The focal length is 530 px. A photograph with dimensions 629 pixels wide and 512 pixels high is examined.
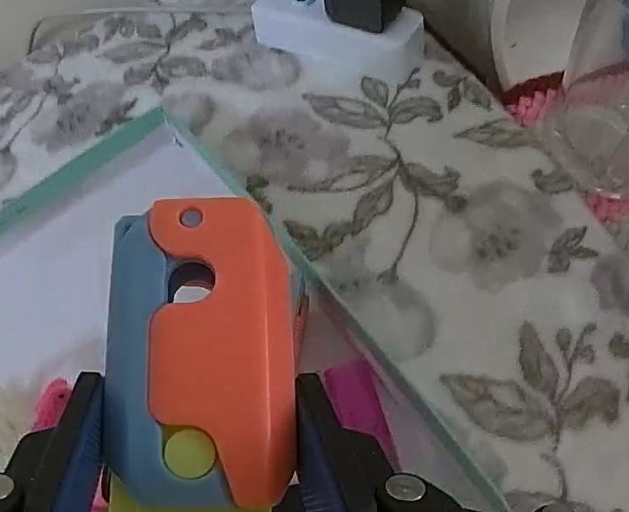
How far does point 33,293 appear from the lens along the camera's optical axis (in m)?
0.27

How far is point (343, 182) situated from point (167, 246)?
188mm

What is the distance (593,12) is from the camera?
225 millimetres

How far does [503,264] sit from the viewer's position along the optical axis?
0.838ft

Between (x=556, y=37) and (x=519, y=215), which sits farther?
(x=556, y=37)

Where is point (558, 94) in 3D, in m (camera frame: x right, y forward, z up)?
(0.162, 0.307, 0.099)

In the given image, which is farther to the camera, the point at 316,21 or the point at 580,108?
the point at 316,21

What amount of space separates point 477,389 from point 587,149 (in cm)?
15.6

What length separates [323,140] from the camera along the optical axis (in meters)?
0.31

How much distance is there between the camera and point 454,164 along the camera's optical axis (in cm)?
29.0

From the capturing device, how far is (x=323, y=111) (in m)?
0.32

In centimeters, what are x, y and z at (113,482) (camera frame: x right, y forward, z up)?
(-4.0, 9.9, -4.8)

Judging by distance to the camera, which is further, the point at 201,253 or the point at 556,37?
the point at 556,37

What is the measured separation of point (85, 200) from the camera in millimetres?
303

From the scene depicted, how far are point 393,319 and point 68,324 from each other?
16.8cm

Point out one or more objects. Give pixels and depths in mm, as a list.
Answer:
- toy knife [197,373]: 105 mm

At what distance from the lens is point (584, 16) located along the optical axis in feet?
0.79

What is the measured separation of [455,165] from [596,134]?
0.290 feet
